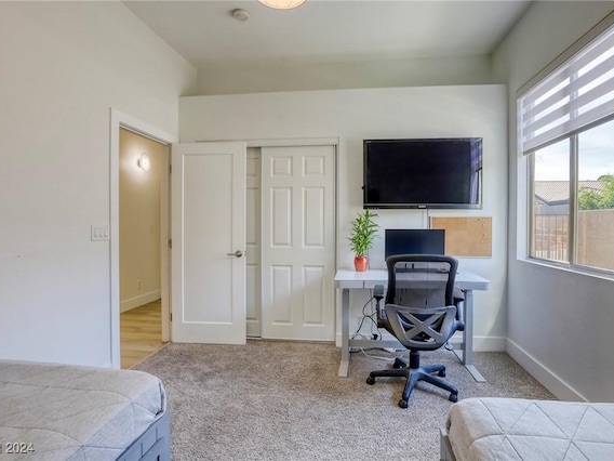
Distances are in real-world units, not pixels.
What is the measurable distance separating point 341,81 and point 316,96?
50 centimetres

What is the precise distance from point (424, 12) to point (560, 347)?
281 centimetres

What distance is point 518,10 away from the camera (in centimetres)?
252

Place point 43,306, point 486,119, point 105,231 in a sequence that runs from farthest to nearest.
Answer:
point 486,119 → point 105,231 → point 43,306

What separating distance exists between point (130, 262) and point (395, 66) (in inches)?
171

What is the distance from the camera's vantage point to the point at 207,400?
7.21 feet

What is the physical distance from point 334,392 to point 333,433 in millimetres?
458

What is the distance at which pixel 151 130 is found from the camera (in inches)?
115

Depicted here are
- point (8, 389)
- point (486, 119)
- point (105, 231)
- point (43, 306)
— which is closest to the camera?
point (8, 389)

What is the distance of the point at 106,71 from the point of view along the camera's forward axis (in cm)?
242

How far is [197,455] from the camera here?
66.3 inches

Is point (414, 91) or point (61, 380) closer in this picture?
point (61, 380)

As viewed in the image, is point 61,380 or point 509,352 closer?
point 61,380

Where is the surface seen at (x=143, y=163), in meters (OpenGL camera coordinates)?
(-2.39, 0.97, -4.66)

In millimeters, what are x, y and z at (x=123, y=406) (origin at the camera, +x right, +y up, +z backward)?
(-622, -599, -1084)

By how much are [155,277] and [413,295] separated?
4.29 metres

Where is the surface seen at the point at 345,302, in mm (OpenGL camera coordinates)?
(345, -641, -2754)

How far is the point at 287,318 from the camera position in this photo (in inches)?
129

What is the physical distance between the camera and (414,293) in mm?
2165

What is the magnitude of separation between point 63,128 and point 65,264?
0.89 metres

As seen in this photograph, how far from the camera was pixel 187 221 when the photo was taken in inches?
129

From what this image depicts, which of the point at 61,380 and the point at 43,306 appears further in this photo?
the point at 43,306

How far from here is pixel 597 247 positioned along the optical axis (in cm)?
186
